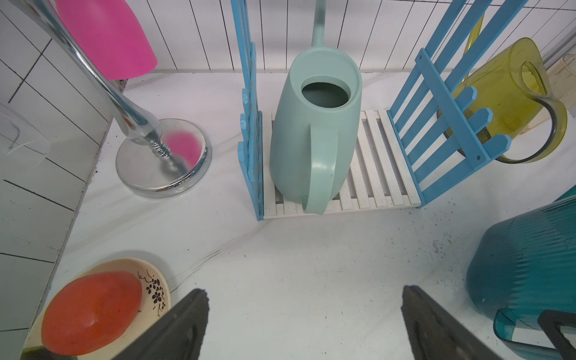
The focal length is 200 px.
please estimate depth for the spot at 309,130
The spot at 309,130 sits about 8 inches away.
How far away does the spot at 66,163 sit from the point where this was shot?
Roughly 13 inches.
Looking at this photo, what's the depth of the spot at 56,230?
About 11 inches from the camera.
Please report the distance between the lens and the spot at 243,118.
Approximately 8 inches.
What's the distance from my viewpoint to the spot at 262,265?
12 inches or so.
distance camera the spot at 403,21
Depth: 18 inches.
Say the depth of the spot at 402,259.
It's roughly 13 inches from the lens.
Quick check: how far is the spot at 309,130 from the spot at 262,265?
roughly 8 inches
